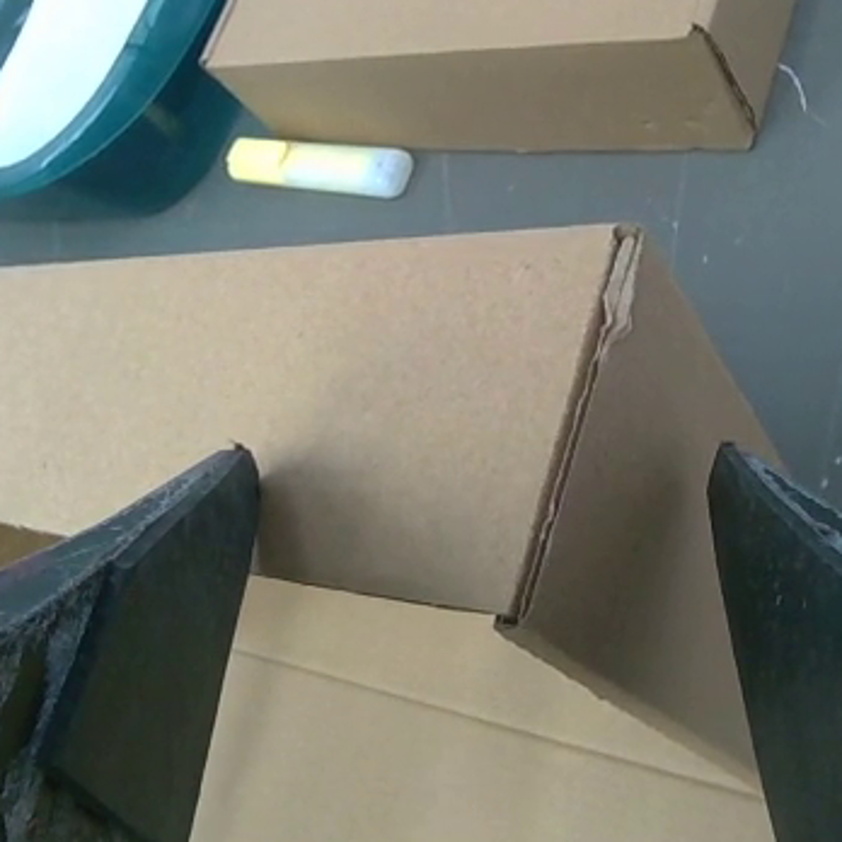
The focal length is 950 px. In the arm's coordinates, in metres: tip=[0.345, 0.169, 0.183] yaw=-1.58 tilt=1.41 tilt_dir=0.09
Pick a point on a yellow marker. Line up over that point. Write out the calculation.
Yellow marker: pixel (347, 170)
Going straight down, the gripper lands at: (486, 470)
Gap right in the image ≈ -0.165 m
Gap up in the image ≈ 0.231 m
Image right, in the arm's axes = (cos(yaw), sin(yaw)) = (cos(-1.58), sin(-1.58)) = (-0.009, -1.000)
Image up, in the arm's axes = (-sin(yaw), cos(yaw)) = (1.000, -0.009)
Move = gap right × image right + gap up × image up = -0.165 × (-0.009, -1.000) + 0.231 × (1.000, -0.009) = (0.232, 0.163) m
New position = tip + move = (0.345, 0.169) + (0.232, 0.163) = (0.577, 0.332) m
Length of the move = √(0.232² + 0.163²) = 0.284 m
Lined up before moving (within 0.02 m)? 0.284 ≥ 0.02, so no
